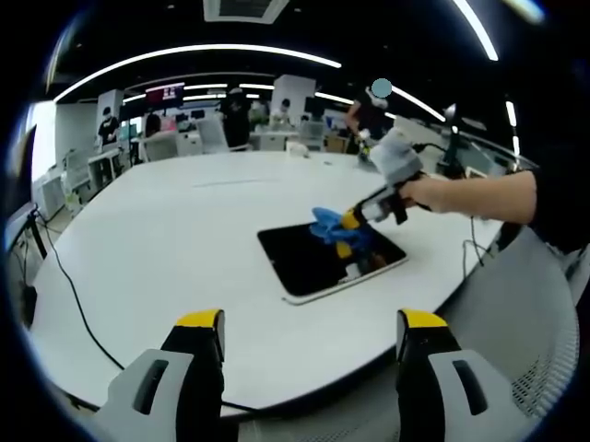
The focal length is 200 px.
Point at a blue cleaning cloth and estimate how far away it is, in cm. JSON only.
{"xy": [328, 229], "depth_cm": 33.9}
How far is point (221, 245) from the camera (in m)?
0.290
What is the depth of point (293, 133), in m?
2.821
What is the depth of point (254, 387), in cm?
11.9
